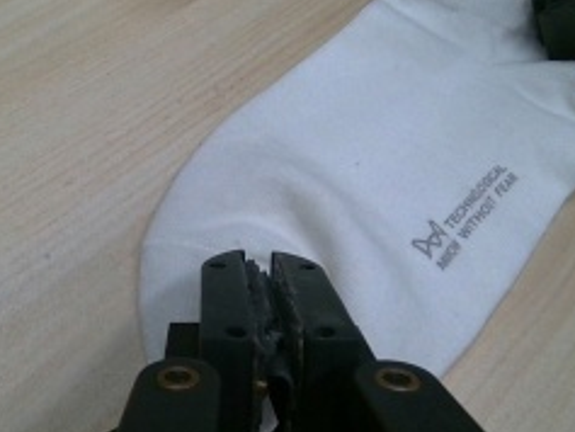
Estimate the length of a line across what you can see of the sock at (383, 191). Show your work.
Real span ≈ 8.1 cm
Edge pixels: (270, 90), (500, 295)
Apparent span = √((500 − 270)² + (295 − 90)²) = 308 px
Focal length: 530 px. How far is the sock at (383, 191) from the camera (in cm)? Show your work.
Distance = focal length × real span ÷ apparent span = 530 × 8.1 ÷ 308 = 13.9 cm
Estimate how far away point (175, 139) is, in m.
0.14
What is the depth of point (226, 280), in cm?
8.7
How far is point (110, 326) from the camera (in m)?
0.11
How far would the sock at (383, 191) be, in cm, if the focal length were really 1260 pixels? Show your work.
Distance = focal length × real span ÷ apparent span = 1260 × 8.1 ÷ 308 = 33.1 cm
